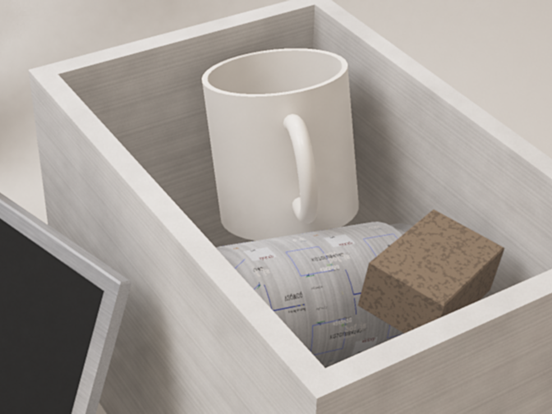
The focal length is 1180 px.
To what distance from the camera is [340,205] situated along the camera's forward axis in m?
0.70

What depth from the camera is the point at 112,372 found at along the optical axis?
28.30 inches

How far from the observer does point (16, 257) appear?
628 millimetres

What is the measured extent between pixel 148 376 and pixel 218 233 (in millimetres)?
173

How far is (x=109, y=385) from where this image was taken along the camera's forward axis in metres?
0.73

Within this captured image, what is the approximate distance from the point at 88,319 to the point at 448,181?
0.22 meters

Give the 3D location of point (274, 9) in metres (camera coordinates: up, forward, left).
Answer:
(0.124, 0.741, 0.001)

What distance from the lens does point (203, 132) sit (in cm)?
75.5

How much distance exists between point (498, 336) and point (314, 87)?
0.20m

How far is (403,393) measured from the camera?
50.6 cm

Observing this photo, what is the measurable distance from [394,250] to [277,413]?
13.6 centimetres

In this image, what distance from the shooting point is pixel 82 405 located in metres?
0.61

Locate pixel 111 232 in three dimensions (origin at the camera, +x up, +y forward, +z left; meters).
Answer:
(-0.013, 0.636, 0.089)

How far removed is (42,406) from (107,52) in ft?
0.69

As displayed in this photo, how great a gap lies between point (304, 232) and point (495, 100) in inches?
17.55

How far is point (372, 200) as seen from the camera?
2.497 feet

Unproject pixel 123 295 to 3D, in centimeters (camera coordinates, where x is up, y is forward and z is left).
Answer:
(-4.4, 58.7, 7.6)

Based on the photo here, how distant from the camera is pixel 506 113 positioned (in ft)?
3.48
